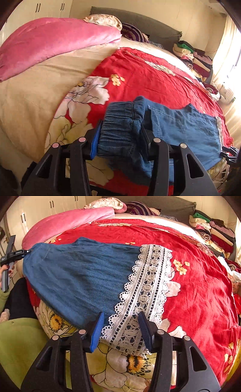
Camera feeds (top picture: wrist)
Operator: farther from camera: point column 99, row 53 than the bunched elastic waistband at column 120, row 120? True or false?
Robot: True.
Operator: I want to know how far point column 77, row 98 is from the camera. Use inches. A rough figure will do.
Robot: 7 inches.
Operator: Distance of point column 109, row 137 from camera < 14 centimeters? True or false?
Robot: True.
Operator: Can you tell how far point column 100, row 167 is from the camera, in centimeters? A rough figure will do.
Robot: 12 centimeters.
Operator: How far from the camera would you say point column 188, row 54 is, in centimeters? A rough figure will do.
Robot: 126 centimeters.
